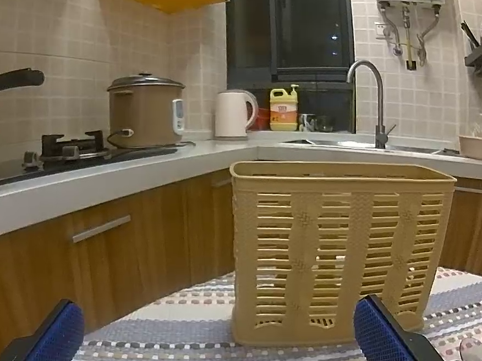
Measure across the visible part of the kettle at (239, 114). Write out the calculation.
Actual span ≈ 20.3 cm
Endpoints: (214, 114), (257, 114)
Span in pixels = 257 - 214 = 43 px
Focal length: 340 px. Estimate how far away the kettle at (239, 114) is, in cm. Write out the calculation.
Distance = focal length * actual span / span in pixels = 340 * 20.3 / 43 = 160.5 cm
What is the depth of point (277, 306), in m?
0.261
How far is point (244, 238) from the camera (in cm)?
24.7
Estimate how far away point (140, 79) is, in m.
1.026
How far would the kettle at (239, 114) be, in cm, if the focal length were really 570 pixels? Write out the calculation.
Distance = focal length * actual span / span in pixels = 570 * 20.3 / 43 = 269.1 cm
